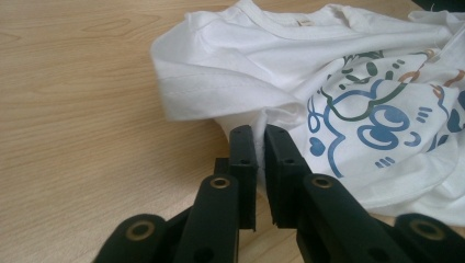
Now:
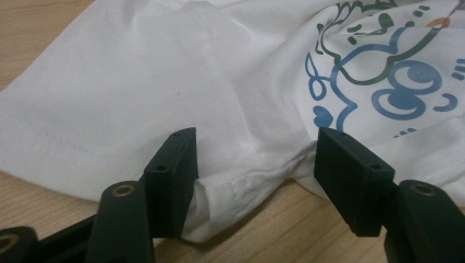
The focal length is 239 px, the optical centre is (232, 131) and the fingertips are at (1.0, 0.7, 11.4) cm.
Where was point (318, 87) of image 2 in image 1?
[314, 121]
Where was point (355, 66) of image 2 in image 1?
[344, 106]
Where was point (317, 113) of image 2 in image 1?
[312, 143]
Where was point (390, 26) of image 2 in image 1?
[371, 75]
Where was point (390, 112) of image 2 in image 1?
[372, 143]
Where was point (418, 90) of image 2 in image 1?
[392, 128]
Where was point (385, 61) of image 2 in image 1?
[367, 104]
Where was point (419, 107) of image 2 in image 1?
[393, 141]
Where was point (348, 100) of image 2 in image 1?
[338, 132]
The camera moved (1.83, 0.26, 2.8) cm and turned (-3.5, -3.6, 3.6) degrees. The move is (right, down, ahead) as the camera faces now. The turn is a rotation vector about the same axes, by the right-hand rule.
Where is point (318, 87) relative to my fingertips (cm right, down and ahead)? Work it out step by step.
Match in image 1: (314, 121)
Lens distortion: small
With the camera's turn undone = (314, 121) rotated by (3.5, 3.6, -3.6) degrees = (330, 100)
Disparity in y = 100 − 87 = 13 px
Pixels from centre = 100 − 131 = -31 px
Depth = (focal length × move down − pixels from centre × move ahead) / disparity = (239 × 0.26 − (-31) × 2.8) / 13 = (62.14 − (-86.8)) / 13 = 148.94 / 13 = 11.5 cm
Right of the camera = (x − centre x) × depth / focal length = (318 − 232) × 11.5 / 239 = 4.1 cm
Down from the camera = (y − centre y) × depth / focal length = (87 − 131) × 11.5 / 239 = -2.1 cm
From the fingertips = (right, down, depth) − fingertips = (4.1, -2.1, 11.5) − (1.0, 0.7, 11.4) = (3.1, -2.8, 0.1) cm
If I closed now, would that point be between the fingertips? no
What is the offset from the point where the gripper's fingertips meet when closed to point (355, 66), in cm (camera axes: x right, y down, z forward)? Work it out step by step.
Match in image 1: (344, 106)
Lens distortion: small
With the camera's turn undone = (344, 106) rotated by (3.5, 3.6, -3.6) degrees = (362, 82)
Disparity in y = 82 − 66 = 16 px
Pixels from centre = 82 − 131 = -49 px
Depth = (focal length × move down − pixels from centre × move ahead) / disparity = (239 × 0.26 − (-49) × 2.8) / 16 = (62.14 − (-137.2)) / 16 = 199.34 / 16 = 12.5 cm
Right of the camera = (x − centre x) × depth / focal length = (355 − 232) × 12.5 / 239 = 6.4 cm
Down from the camera = (y − centre y) × depth / focal length = (66 − 131) × 12.5 / 239 = -3.4 cm
From the fingertips = (right, down, depth) − fingertips = (6.4, -3.4, 12.5) − (1.0, 0.7, 11.4) = (5.4, -4.1, 1.1) cm
If I closed now, would that point be between the fingertips? no
